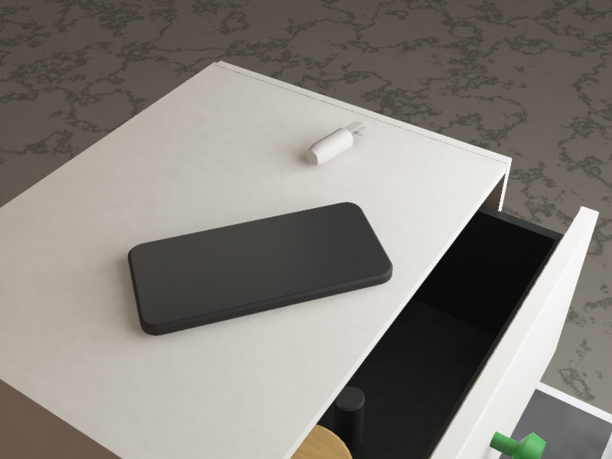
1. Quick check: how far is the cylinder at (349, 416) from the plug at (335, 143)?
183 mm
2. ok so the phone at (255, 267) and the plug at (335, 143), which one is further away from the camera in this shot
The plug
3. Checking: how far is the cylinder at (349, 416) from my camera right now?
505 mm
